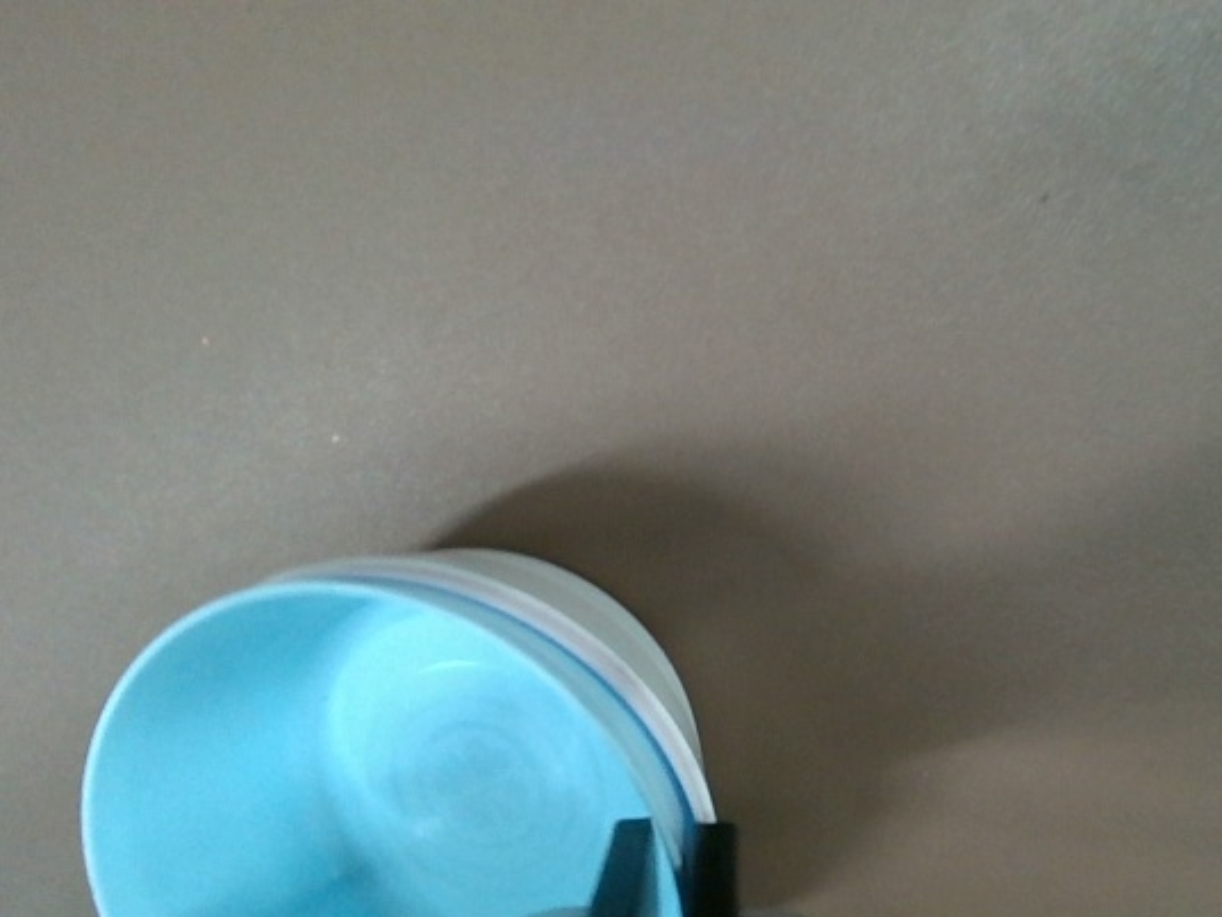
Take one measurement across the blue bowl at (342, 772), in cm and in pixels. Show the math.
Physical size: about 10.3 cm
Opposite edges: (85, 855), (627, 707)
Size in the image = sqrt((627 - 85)^2 + (855 - 707)^2) = 562 px
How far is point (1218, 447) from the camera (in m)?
0.177
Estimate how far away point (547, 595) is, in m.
0.177
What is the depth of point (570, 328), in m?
0.189
